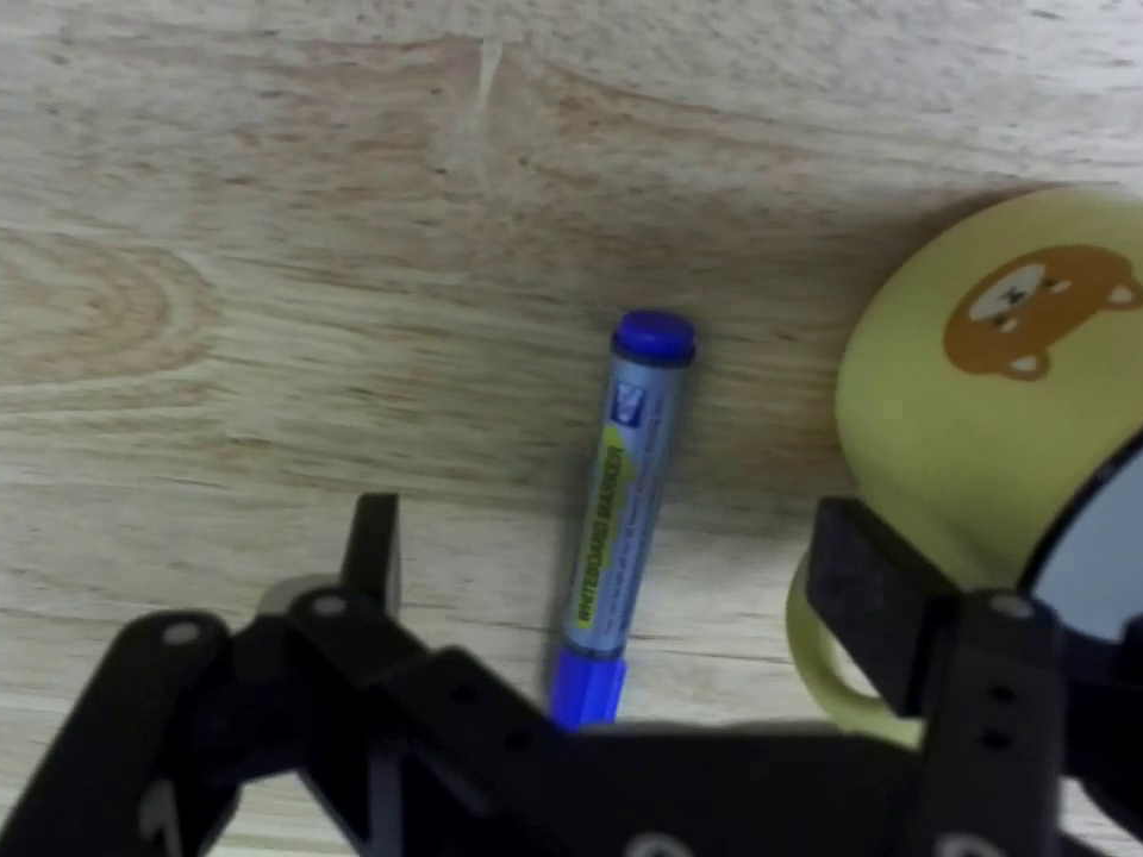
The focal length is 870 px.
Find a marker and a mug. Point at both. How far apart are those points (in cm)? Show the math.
Marker: at (618, 513), depth ≈ 21.5 cm
Mug: at (981, 442), depth ≈ 14.9 cm
Gap across the image ≈ 5.3 cm
Depth gap = 21.5 − 14.9 = 6.6 cm
Total distance = √(gap across the image² + depth gap²) = √(5.3² + 6.6²) = 8.5 cm
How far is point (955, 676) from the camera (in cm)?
9.6
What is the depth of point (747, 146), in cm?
18.4
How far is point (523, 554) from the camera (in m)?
0.23
